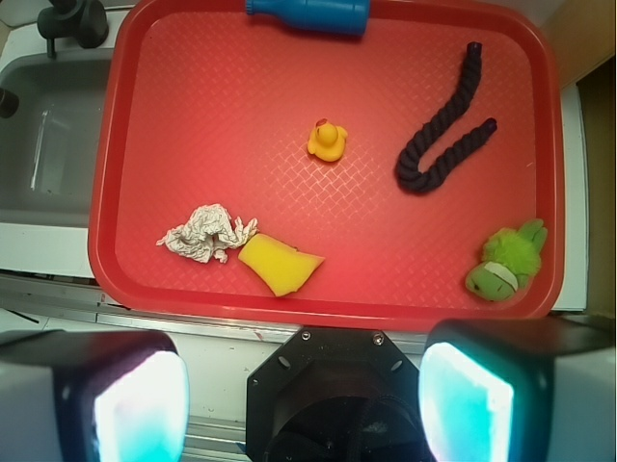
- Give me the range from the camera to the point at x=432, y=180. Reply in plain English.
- The depth is 26.6 cm.
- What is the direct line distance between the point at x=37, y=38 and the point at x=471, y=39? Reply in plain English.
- About 44.5 cm, straight-line.
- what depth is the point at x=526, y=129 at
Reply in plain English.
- Approximately 27.7 cm.
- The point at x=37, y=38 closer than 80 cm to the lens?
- Yes.
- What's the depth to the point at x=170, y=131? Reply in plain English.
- The camera is 28.6 cm from the point at x=170, y=131.
